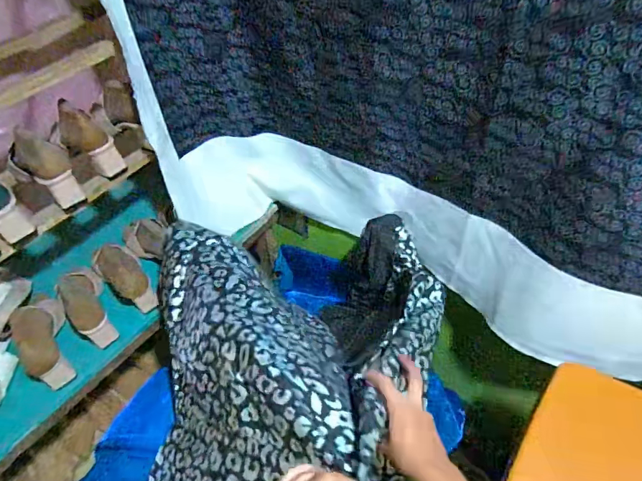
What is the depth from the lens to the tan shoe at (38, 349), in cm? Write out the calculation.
Opposite edges: (38, 300), (56, 390)
Real span across the view ≈ 17.3 cm
Apparent span = √((56 - 38)² + (390 - 300)²) = 92 px
Focal length ≈ 410 px
Distance = focal length · real span / apparent span = 410 · 17.3 / 92 = 77.1 cm
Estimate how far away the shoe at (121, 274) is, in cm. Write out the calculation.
Opposite edges: (100, 247), (155, 307)
Real span across the view ≈ 17.9 cm
Apparent span = √((155 - 100)² + (307 - 247)²) = 81 px
Distance = focal length · real span / apparent span = 410 · 17.9 / 81 = 90.6 cm
